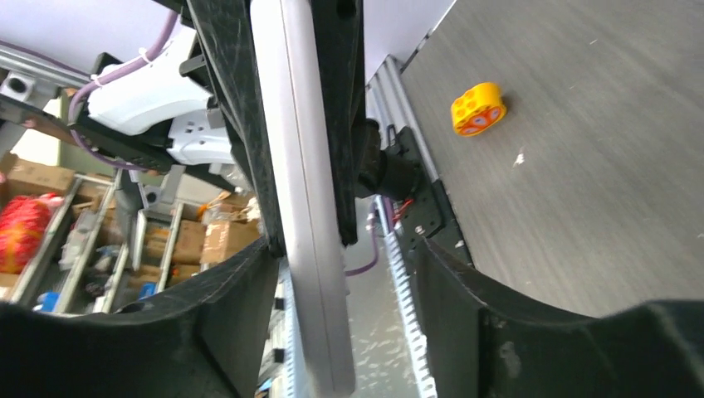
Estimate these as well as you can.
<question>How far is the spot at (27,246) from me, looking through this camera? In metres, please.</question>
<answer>The camera is 2.898 metres from the spot at (27,246).</answer>
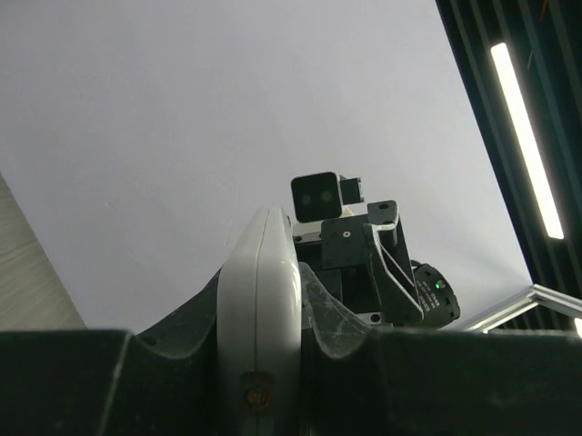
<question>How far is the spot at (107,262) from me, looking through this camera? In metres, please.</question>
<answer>The camera is 0.743 metres from the spot at (107,262).</answer>
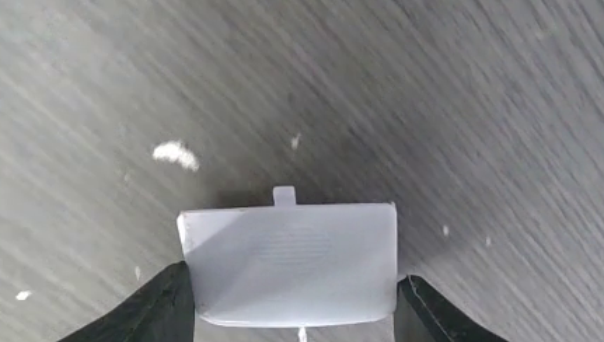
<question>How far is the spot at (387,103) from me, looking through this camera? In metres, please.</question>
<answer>The camera is 0.132 metres from the spot at (387,103).</answer>
